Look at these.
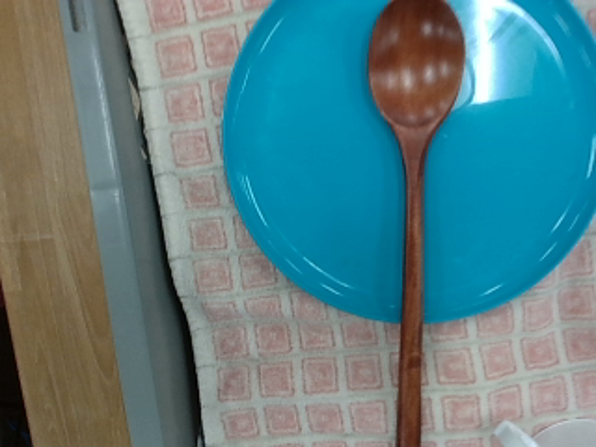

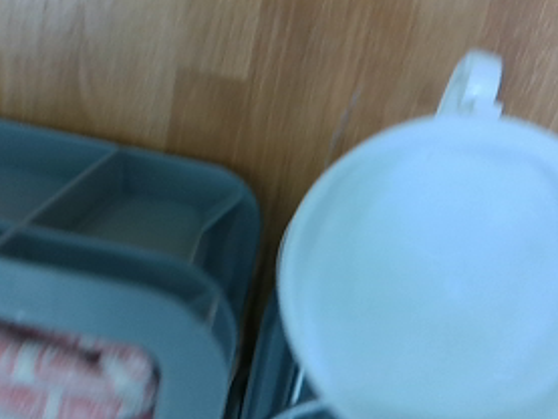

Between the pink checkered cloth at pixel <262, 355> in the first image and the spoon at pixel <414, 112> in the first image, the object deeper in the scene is the pink checkered cloth.
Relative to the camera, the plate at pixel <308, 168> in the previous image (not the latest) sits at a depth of two hundred seventy-two millimetres.
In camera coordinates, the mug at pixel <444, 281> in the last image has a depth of one hundred eighteen millimetres.
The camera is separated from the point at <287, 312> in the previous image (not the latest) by two hundred eighty-five millimetres.
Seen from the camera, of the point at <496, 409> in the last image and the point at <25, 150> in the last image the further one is the point at <25, 150> in the last image.
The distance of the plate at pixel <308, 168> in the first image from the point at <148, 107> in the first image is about eighty-three millimetres.
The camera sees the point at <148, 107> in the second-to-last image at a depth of two hundred seventy-six millimetres.
